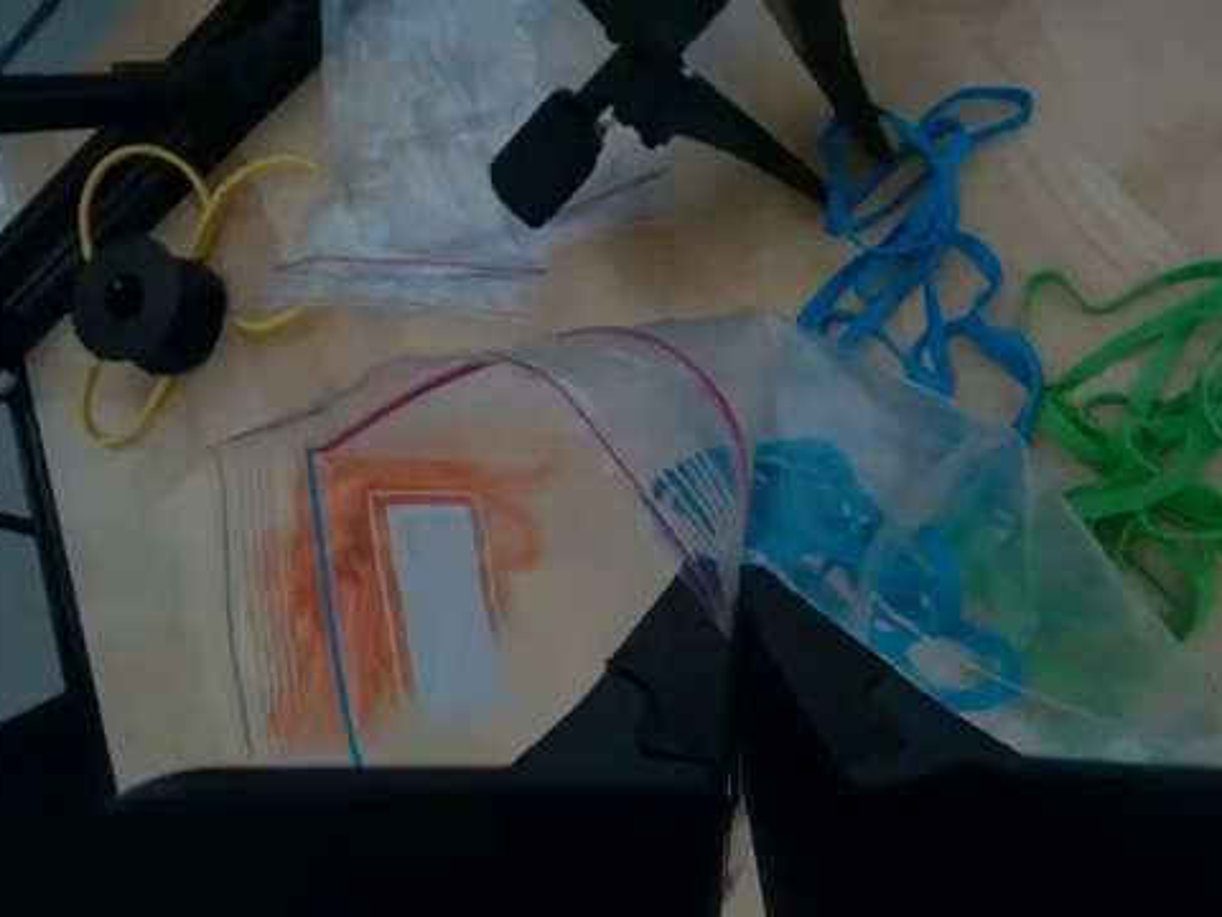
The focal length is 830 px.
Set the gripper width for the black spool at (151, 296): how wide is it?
0.075 m wide.
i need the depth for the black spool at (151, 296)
About 0.419 m.
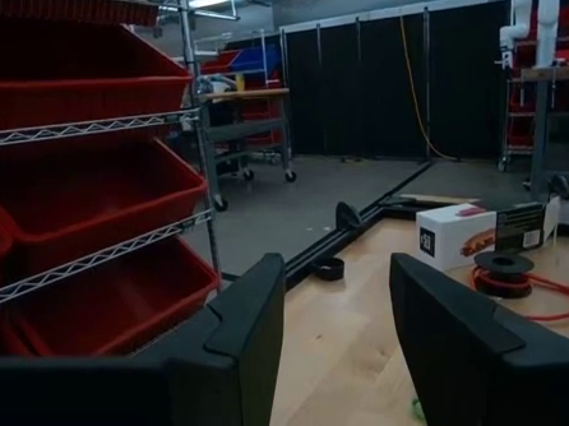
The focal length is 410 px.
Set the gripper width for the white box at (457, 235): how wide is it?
0.107 m wide.
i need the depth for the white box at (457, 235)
About 0.557 m.
